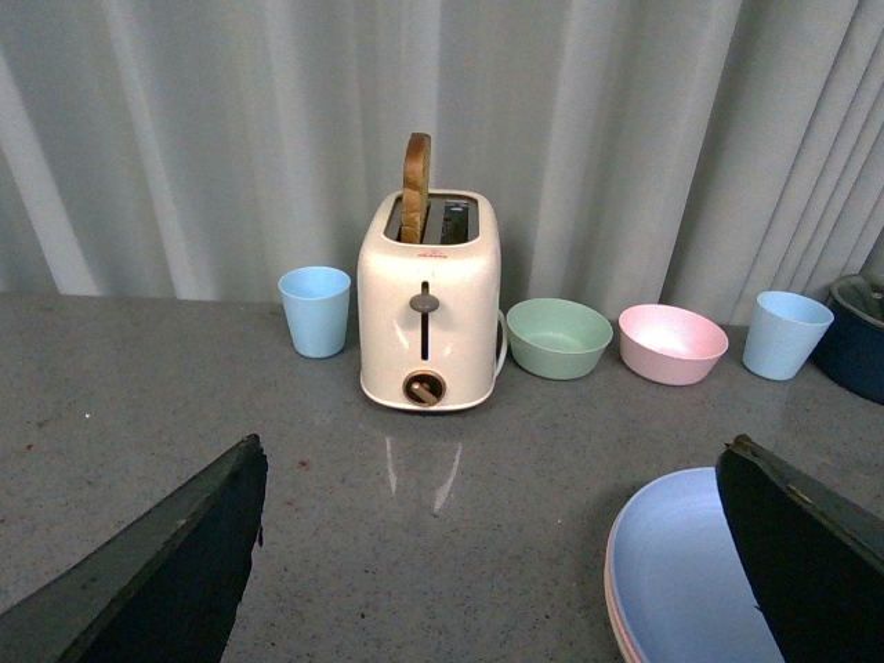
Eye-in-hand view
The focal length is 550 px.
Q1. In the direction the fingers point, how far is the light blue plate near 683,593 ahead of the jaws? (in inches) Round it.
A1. Around 6 inches forward.

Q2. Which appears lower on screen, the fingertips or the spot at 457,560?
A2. In the image, the spot at 457,560 appears lower than the fingertips.

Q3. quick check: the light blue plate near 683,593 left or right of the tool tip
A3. I'd say right.

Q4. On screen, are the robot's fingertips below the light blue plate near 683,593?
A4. No.

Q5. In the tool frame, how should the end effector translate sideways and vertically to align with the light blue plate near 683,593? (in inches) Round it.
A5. It's 6 inches right and 11 inches down.

